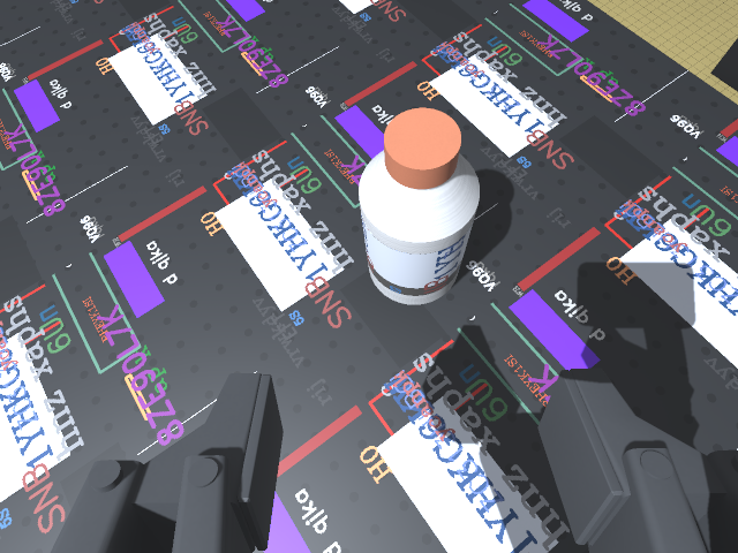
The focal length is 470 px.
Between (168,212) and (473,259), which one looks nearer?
(473,259)

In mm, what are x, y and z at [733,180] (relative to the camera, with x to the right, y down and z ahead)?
(231, -61, 296)

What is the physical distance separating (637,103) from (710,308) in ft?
0.496

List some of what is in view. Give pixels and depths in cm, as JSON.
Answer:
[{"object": "bottle", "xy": [418, 206], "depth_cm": 19.3}]

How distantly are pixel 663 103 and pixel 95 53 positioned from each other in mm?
430

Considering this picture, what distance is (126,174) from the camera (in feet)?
1.067

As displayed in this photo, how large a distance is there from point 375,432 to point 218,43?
0.320 m

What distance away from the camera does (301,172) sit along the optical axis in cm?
31.8

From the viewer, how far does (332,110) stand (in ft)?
1.108

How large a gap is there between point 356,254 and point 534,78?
18.8cm

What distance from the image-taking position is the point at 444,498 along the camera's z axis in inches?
9.21

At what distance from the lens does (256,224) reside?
303mm

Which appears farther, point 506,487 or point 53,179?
point 53,179

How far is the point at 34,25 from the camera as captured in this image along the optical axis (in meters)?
0.393

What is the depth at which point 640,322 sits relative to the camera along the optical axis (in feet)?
0.865

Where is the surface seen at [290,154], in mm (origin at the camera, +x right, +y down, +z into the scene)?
(-55, -84, 324)

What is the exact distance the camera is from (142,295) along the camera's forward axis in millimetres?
288
